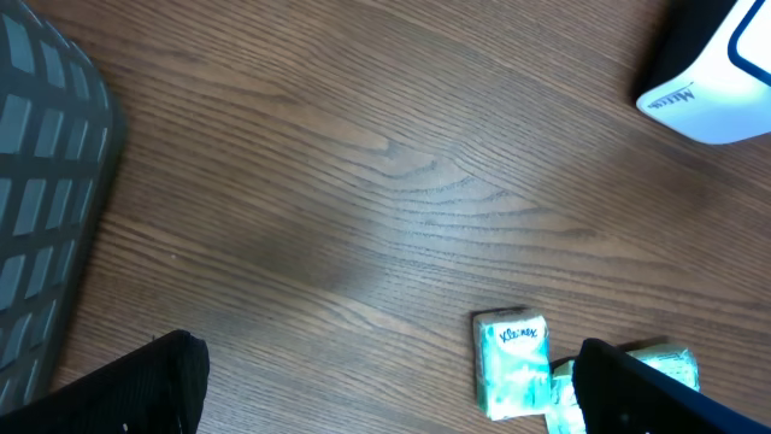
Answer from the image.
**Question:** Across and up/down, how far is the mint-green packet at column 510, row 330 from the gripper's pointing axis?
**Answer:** Right: 9.0cm / down: 12.7cm.

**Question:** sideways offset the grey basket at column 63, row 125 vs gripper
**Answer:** Left: 15.4cm.

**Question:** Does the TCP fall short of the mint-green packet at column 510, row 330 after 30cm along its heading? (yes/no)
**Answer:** No.

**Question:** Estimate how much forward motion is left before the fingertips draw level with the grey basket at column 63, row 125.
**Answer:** 11.4cm.

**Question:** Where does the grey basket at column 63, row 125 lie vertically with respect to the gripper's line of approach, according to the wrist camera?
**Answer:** Up: 3.1cm.

